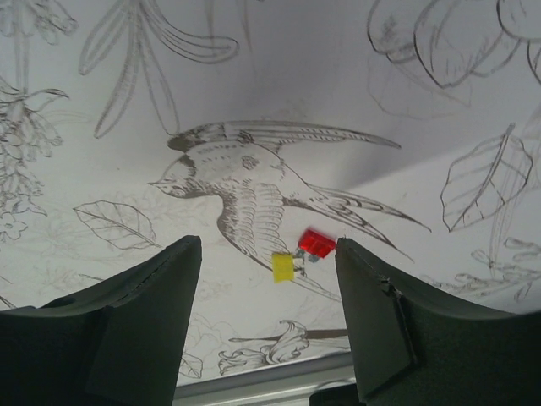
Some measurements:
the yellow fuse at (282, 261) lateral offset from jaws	Right: 1.1 cm
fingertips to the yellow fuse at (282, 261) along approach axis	1.8 cm
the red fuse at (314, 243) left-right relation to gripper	Right
